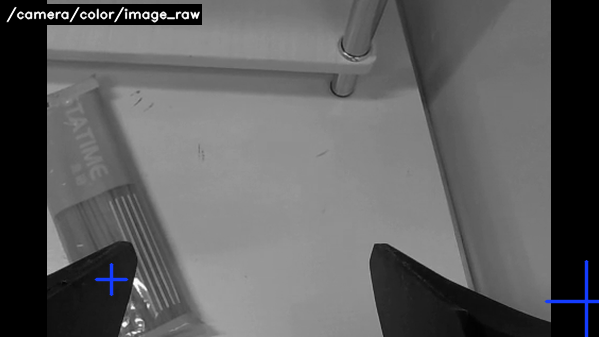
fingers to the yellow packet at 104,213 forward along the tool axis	5.8 in
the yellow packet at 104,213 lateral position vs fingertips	5.5 in to the left
